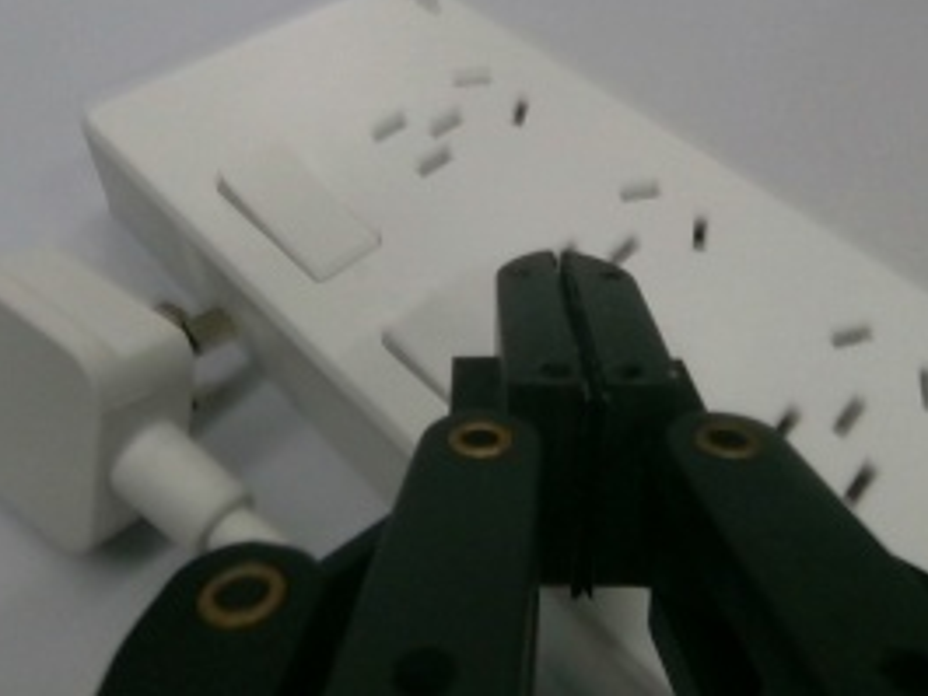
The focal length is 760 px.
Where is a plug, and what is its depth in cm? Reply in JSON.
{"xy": [64, 368], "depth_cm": 9.5}
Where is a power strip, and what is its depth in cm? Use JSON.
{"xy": [372, 152], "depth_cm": 14.0}
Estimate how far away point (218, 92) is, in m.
0.147
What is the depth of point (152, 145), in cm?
13.6
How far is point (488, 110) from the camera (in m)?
0.150
